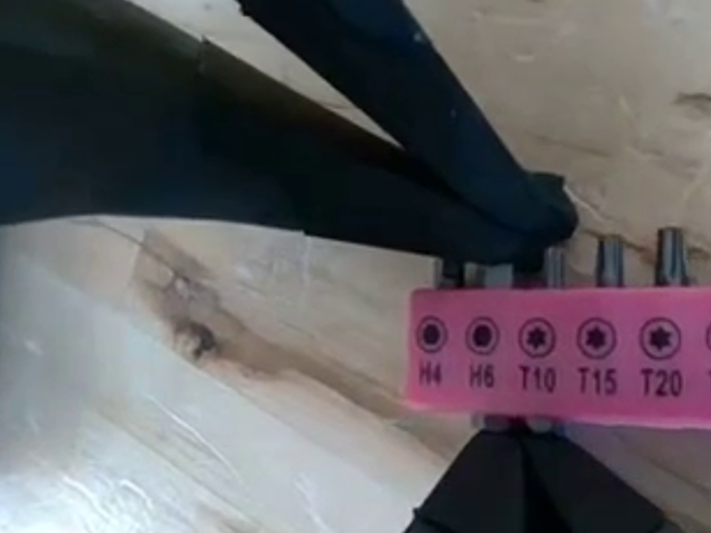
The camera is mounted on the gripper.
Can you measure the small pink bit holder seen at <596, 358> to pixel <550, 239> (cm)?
1.8 cm
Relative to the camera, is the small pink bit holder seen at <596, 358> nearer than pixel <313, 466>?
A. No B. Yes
B
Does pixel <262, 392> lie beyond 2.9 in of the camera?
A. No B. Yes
B
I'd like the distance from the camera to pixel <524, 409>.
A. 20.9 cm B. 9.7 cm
B
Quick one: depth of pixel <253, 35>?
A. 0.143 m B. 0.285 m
A
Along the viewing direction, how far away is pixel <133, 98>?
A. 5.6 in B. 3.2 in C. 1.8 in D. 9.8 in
B
